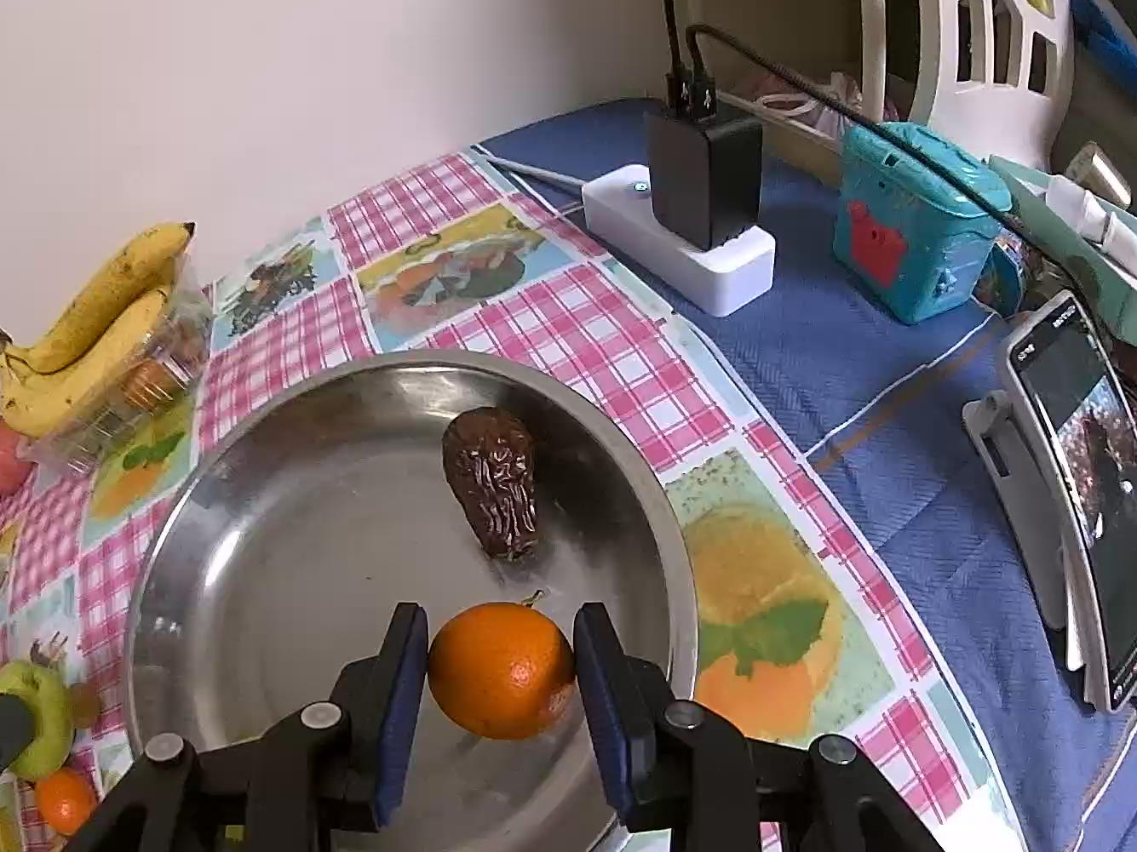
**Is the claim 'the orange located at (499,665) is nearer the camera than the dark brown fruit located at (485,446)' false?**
No.

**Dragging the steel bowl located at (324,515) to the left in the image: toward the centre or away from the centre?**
Away from the centre.

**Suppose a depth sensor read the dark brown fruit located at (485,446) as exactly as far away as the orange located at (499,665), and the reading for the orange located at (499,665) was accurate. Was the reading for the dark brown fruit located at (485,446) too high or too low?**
Too low.

